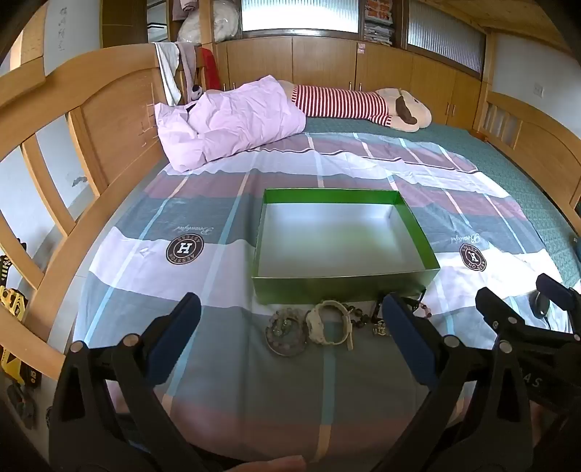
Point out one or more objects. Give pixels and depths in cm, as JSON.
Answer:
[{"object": "bedspread", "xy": [145, 254], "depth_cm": 39.1}]

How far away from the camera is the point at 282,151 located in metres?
0.710

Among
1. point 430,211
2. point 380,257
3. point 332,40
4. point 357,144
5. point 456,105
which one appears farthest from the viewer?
point 456,105

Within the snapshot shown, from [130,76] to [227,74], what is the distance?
81.6 centimetres

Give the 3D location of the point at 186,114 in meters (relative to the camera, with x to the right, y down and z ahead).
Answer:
(-0.367, -0.412, 0.650)

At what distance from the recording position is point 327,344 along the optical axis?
275 millimetres

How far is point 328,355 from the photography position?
26.5cm

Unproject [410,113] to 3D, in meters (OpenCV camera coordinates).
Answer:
(0.628, -0.615, 0.926)

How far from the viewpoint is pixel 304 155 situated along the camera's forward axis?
688mm

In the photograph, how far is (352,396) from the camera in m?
0.219

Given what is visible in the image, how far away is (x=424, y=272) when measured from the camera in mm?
277

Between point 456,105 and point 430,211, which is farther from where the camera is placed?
point 456,105

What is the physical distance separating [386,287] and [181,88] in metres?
1.015

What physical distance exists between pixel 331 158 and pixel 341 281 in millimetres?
491

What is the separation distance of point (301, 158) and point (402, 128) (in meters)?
0.665

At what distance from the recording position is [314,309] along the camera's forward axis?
292mm

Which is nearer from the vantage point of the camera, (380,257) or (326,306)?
(326,306)

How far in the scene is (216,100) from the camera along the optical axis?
663 mm
